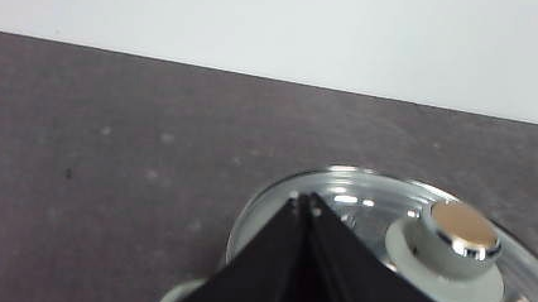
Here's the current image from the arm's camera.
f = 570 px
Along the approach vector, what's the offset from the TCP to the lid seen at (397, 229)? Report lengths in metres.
In the gripper's forward direction, the gap from the tips to the lid seen at (397, 229) measures 0.169 metres.

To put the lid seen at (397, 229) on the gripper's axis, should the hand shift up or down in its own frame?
In the gripper frame, the vertical direction toward the lid seen at (397, 229) is down.

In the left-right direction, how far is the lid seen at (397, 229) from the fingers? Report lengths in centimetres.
The arm's lateral step to align the jaws with the lid seen at (397, 229) is 5.3 centimetres right.

